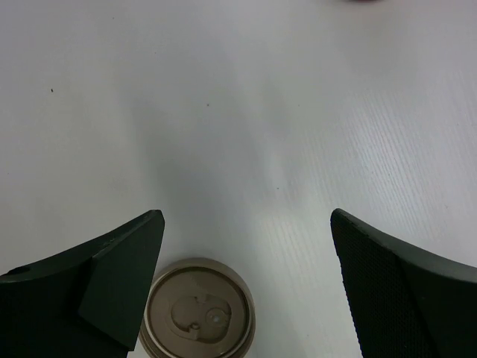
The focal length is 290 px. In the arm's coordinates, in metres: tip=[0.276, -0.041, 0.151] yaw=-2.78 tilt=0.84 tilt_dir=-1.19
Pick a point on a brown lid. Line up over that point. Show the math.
Brown lid: pixel (199, 315)
Spot straight below the gripper: (249, 194)
Offset right in the picture ~ -0.052 m
Offset up in the picture ~ -0.123 m
Picture right, in the arm's axes = (cos(yaw), sin(yaw)) = (cos(-2.78), sin(-2.78)) = (-0.935, -0.354)
Picture up, in the arm's axes = (-sin(yaw), cos(yaw)) = (0.354, -0.935)
Move = offset right * picture right + offset up * picture up = -0.052 * (-0.935, -0.354) + (-0.123) * (0.354, -0.935) = (0.005, 0.133) m
New position = tip + move = (0.276, -0.041) + (0.005, 0.133) = (0.281, 0.092) m
Distance to move = sqrt(0.005**2 + 0.133**2) = 0.133 m
Lined up to begin with (within 0.02 m)? 0.133 >= 0.02, so no
